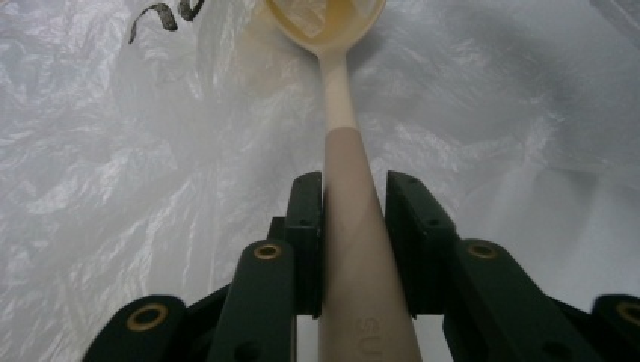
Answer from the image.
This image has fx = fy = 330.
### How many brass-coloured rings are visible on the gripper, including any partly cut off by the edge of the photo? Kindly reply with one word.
Four

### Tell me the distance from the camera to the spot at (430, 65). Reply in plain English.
The camera sees the spot at (430, 65) at a depth of 22.4 cm.

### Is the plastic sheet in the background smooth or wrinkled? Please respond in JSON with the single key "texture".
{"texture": "wrinkled"}

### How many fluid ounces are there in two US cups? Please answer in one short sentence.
Two US cups contain 16 US fluid ounces.

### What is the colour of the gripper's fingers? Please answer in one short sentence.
The gripper's fingers are black.

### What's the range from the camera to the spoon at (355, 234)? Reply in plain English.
From where the picture was taken, the spoon at (355, 234) is about 8.0 cm away.

